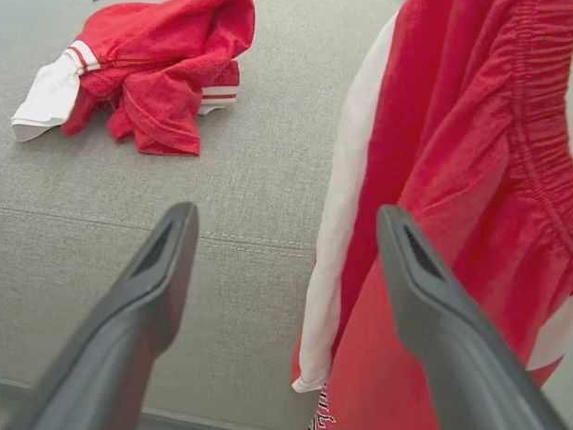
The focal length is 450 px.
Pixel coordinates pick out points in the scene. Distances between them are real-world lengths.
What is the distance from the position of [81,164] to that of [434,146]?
295mm

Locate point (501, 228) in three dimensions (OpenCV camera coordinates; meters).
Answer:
(0.082, 0.005, 0.175)

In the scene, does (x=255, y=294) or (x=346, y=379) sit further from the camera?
(x=255, y=294)

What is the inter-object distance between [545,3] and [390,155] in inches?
3.34

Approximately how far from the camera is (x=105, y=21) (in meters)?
0.381

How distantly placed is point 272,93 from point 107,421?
0.404 meters

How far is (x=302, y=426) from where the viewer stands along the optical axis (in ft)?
1.357

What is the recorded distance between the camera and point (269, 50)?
0.515 m

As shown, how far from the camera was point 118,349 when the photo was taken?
71mm

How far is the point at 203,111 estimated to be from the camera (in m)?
0.402

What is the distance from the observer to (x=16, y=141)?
37.5 cm

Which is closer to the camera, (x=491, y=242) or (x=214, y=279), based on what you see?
(x=491, y=242)

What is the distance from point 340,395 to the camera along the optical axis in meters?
0.275

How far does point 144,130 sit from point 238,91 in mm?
119

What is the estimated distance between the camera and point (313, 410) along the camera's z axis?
393 mm

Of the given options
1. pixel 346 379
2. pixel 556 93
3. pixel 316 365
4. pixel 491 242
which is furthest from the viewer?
pixel 316 365

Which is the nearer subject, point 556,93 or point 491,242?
point 556,93

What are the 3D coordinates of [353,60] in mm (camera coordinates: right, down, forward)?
(79, -181, 522)

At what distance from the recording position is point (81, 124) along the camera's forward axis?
1.234 ft

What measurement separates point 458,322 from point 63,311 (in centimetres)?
35.7

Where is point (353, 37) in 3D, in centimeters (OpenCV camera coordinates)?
(8.7, -22.9, 57.5)

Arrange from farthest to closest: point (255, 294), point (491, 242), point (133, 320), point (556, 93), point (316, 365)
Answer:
point (255, 294) > point (316, 365) > point (491, 242) > point (556, 93) > point (133, 320)
